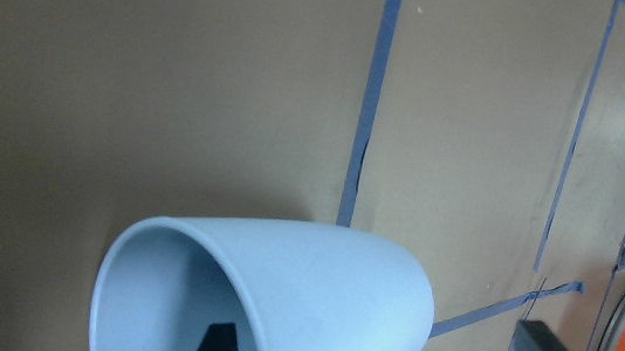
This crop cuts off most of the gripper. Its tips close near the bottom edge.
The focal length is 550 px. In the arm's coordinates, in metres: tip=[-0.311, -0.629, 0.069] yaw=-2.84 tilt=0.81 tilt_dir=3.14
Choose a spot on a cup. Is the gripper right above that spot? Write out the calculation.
Cup: pixel (329, 303)
Going straight down, the gripper lands at: (363, 332)
Offset right in the image ≈ -0.008 m
Offset up in the image ≈ 0.013 m
Image right, in the arm's axes = (cos(yaw), sin(yaw)) = (cos(-2.84), sin(-2.84)) = (-0.955, -0.297)
Image up, in the arm's axes = (-sin(yaw), cos(yaw)) = (0.297, -0.955)
Move = offset right × image right + offset up × image up = -0.008 × (-0.955, -0.297) + 0.013 × (0.297, -0.955) = (0.012, -0.010) m
Goal = tip + move = (-0.311, -0.629) + (0.012, -0.010) = (-0.299, -0.639) m
Length of the move = √(0.012² + (-0.010)²) = 0.016 m
Lined up (within 0.02 m)? 0.016 < 0.02, so yes
